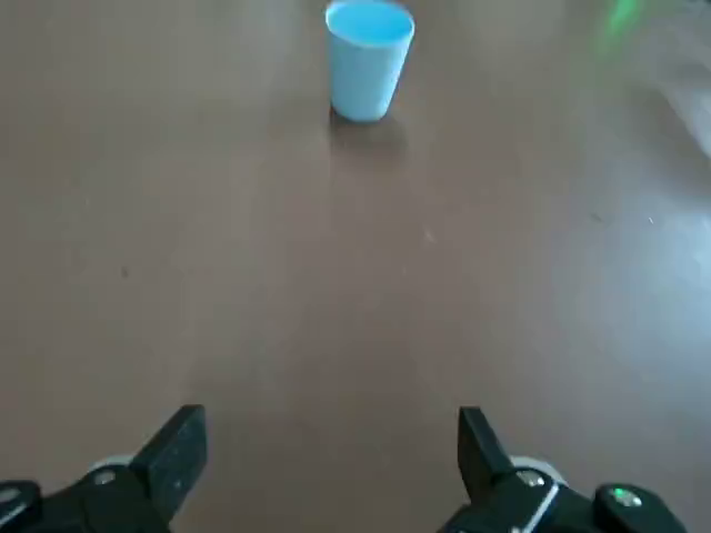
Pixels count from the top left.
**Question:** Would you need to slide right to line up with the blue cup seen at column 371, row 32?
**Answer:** Yes

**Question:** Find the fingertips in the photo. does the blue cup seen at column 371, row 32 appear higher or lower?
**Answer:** Higher

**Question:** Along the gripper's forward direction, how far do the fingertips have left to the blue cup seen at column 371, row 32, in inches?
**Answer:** 10.7 inches

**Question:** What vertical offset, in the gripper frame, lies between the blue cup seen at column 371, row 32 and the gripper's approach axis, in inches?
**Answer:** Up by 9.4 inches

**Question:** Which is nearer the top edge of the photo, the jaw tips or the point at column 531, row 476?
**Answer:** The jaw tips

